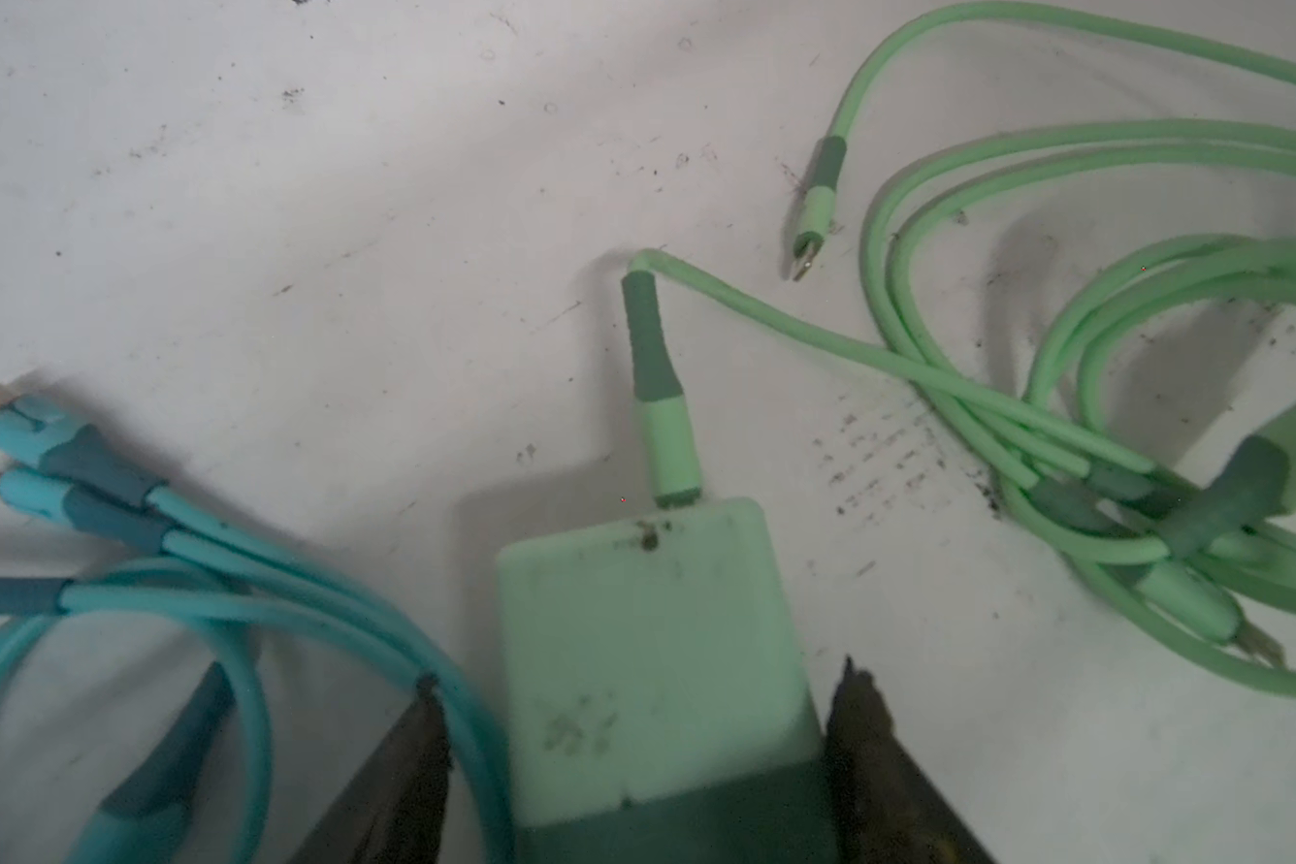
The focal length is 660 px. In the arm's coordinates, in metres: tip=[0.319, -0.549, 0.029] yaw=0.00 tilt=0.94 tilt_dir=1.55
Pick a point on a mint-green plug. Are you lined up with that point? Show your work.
Mint-green plug: at (649, 663)
Going straight down, the gripper lands at: (624, 724)
Offset right in the image ≈ 0.003 m
Offset up in the image ≈ 0.007 m
Image right, in the arm's axes = (cos(yaw), sin(yaw)) = (cos(0.00), sin(0.00)) = (1.000, 0.000)
Image up, in the arm's axes = (-sin(yaw), cos(yaw)) = (0.000, 1.000)
Move = offset right × image right + offset up × image up = 0.003 × (1.000, 0.000) + 0.007 × (0.000, 1.000) = (0.003, 0.007) m
Goal = tip + move = (0.319, -0.549) + (0.003, 0.007) = (0.322, -0.542) m
Distance to move = √(0.003² + 0.007²) = 0.008 m
Lined up (within 0.02 m)? 0.008 < 0.02, so yes
